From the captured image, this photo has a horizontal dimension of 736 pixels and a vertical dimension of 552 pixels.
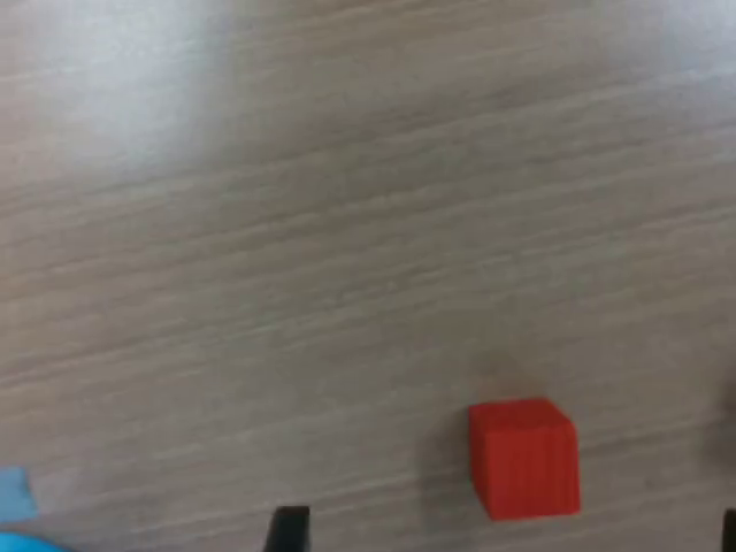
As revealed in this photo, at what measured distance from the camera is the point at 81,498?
0.215 m

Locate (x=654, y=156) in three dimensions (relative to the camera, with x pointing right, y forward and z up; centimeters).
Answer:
(8.6, 21.1, 3.6)

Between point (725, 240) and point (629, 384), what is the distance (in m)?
0.052

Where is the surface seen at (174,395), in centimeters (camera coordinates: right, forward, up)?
(-5.8, 21.3, -3.5)

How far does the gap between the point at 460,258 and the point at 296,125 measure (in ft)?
0.206

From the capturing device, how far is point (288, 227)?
0.209 metres

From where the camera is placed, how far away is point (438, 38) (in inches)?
8.10

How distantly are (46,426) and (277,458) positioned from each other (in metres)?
0.069

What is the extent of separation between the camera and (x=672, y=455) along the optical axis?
0.721 ft

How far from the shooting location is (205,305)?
211 mm

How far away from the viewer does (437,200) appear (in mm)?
210

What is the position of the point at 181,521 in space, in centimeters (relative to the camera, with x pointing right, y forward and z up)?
(-5.7, 21.6, -7.4)

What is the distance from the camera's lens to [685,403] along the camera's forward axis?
0.218m

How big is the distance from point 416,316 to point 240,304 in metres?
0.053

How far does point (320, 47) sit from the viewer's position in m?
0.205

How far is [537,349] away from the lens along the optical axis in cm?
21.5

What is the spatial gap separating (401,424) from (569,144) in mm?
98

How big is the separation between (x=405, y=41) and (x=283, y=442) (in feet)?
0.410
